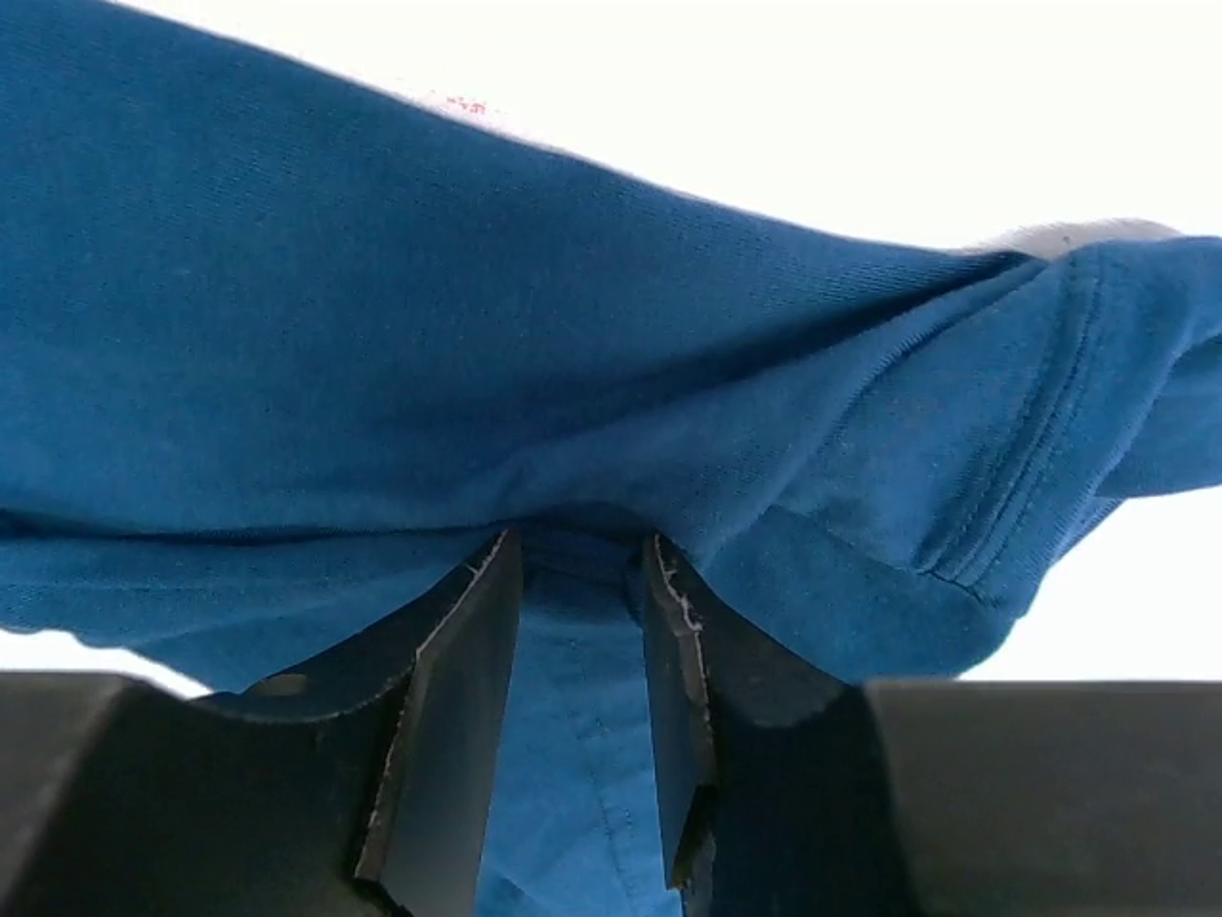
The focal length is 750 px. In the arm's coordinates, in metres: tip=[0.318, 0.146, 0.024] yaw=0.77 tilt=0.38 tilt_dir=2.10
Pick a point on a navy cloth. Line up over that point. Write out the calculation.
Navy cloth: at (478, 306)
Where the gripper would land: (579, 549)
Error right in the picture ≈ -0.016 m
Error up in the picture ≈ 0.051 m
Picture right, in the arm's axes = (cos(yaw), sin(yaw)) = (cos(0.77), sin(0.77)) = (0.718, 0.696)
Picture up, in the arm's axes = (-sin(yaw), cos(yaw)) = (-0.696, 0.718)
Move = error right × picture right + error up × picture up = -0.016 × (0.718, 0.696) + 0.051 × (-0.696, 0.718) = (-0.047, 0.025) m
New position = tip + move = (0.318, 0.146) + (-0.047, 0.025) = (0.271, 0.171) m
Distance to move = √((-0.047)² + 0.025²) = 0.053 m
Already lined up (within 0.02 m)? 0.053 ≥ 0.02, so no
